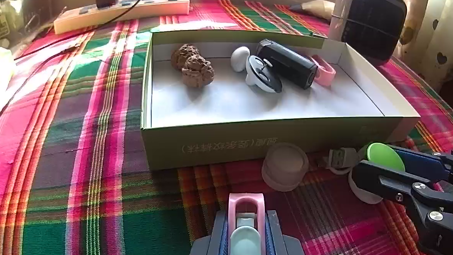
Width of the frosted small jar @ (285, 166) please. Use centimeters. 2.6cm
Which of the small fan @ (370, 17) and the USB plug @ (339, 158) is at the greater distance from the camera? the small fan
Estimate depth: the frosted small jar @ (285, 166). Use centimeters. 13.9cm
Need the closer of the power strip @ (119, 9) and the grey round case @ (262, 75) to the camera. the grey round case
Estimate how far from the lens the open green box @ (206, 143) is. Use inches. 5.3in
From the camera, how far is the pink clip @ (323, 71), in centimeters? 23.2cm
